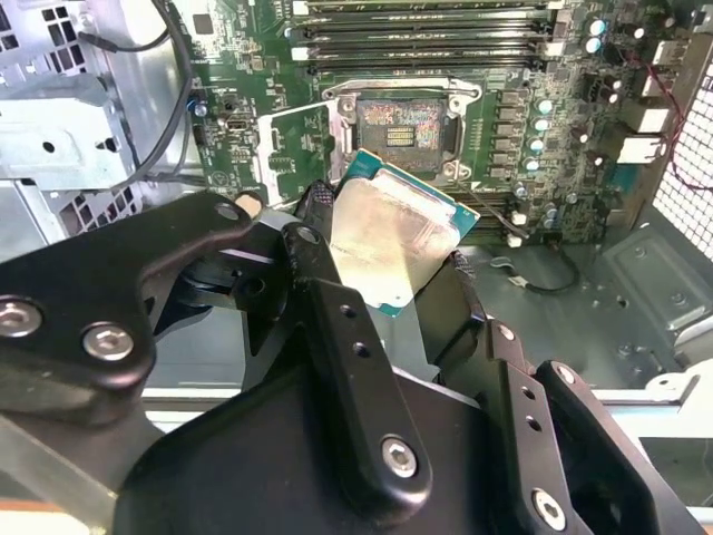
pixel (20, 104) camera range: 21.6 cm
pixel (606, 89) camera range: 27.5 cm
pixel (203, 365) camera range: 25.5 cm
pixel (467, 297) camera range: 13.0 cm
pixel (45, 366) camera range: 5.5 cm
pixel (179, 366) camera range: 25.5 cm
